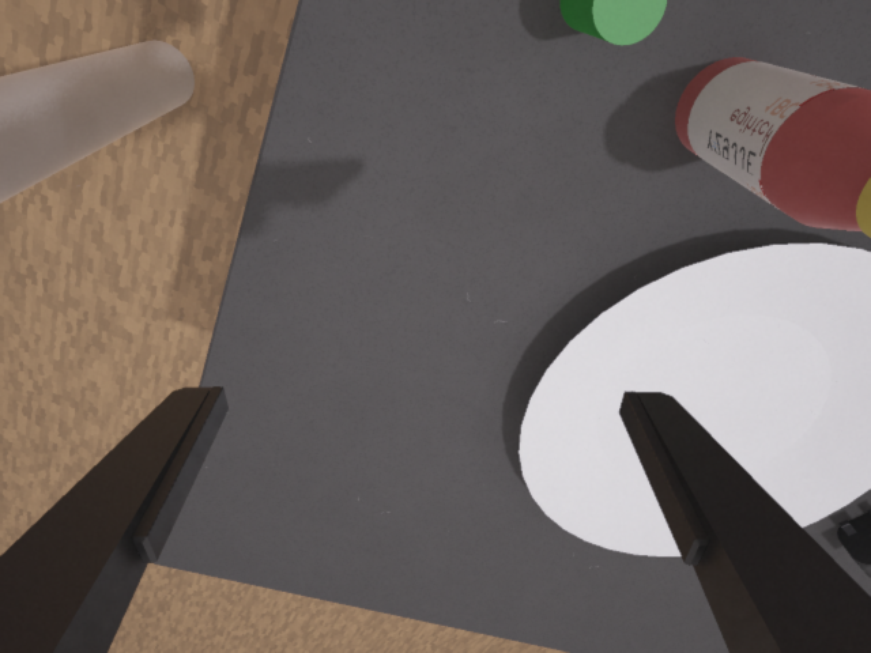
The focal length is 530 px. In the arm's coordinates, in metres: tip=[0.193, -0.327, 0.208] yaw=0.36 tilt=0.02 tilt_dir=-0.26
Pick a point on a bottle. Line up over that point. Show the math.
Bottle: pixel (784, 139)
Spot straight below the gripper: (423, 127)
Offset right in the image: about 0.121 m
Offset up in the image: about 0.018 m, after correcting for the viewing angle (in raw pixels, the point is below the landing spot)
Image right, in the arm's axes = (cos(yaw), sin(yaw)) = (cos(0.36), sin(0.36)) = (0.936, 0.352)
Image up, in the arm's axes = (-sin(yaw), cos(yaw)) = (-0.352, 0.936)
Move = offset right * image right + offset up * image up = 0.121 * (0.936, 0.352) + 0.018 * (-0.352, 0.936) = (0.107, 0.059) m
Target = tip + move = (0.193, -0.327) + (0.107, 0.059) = (0.300, -0.268) m
Length of the move = sqrt(0.107^2 + 0.059^2) = 0.122 m
Lined up before moving (within 0.02 m)? 0.122 >= 0.02, so no
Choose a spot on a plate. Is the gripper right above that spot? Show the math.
Plate: pixel (734, 369)
Spot straight below the gripper: (423, 127)
Offset right in the image: about 0.197 m
Offset up in the image: about -0.141 m
Image right, in the arm's axes = (cos(yaw), sin(yaw)) = (cos(0.36), sin(0.36)) = (0.936, 0.352)
Image up, in the arm's axes = (-sin(yaw), cos(yaw)) = (-0.352, 0.936)
Move = offset right * image right + offset up * image up = 0.197 * (0.936, 0.352) + (-0.141) * (-0.352, 0.936) = (0.234, -0.063) m
Target = tip + move = (0.193, -0.327) + (0.234, -0.063) = (0.427, -0.390) m
Length of the move = sqrt(0.234^2 + (-0.063)^2) = 0.242 m
Lined up (within 0.02 m)? 0.242 >= 0.02, so no
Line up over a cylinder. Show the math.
Cylinder: pixel (614, 18)
Spot straight below the gripper: (423, 127)
Offset right in the image: about 0.066 m
Offset up in the image: about 0.050 m
Image right, in the arm's axes = (cos(yaw), sin(yaw)) = (cos(0.36), sin(0.36)) = (0.936, 0.352)
Image up, in the arm's axes = (-sin(yaw), cos(yaw)) = (-0.352, 0.936)
Move = offset right * image right + offset up * image up = 0.066 * (0.936, 0.352) + 0.050 * (-0.352, 0.936) = (0.044, 0.070) m
Target = tip + move = (0.193, -0.327) + (0.044, 0.070) = (0.237, -0.257) m
Length of the move = sqrt(0.044^2 + 0.070^2) = 0.083 m
Lined up before moving (within 0.02 m)? 0.083 >= 0.02, so no
